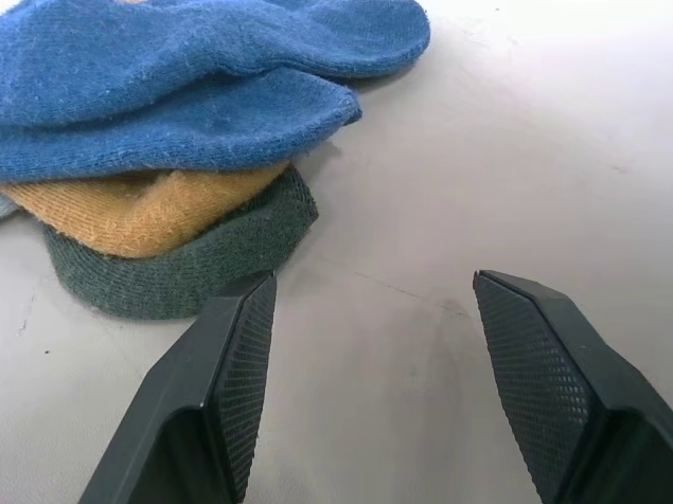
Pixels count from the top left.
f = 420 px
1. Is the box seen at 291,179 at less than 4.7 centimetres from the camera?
The camera can't see the box from here.
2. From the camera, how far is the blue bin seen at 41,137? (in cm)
This photo doesn't show any blue bin.
3. At which pixel can you see the yellow sock, and how far away, in cm?
135,204, 11 centimetres
4. Find the dark green sock. Give the pixel, then the depth in cm.
178,263, 11 centimetres
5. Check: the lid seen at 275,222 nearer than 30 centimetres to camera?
I can't tell, because I don't see any lid.
6. Are the camera and the blue socks seen at 189,93 less than 6 centimetres apart?
No.
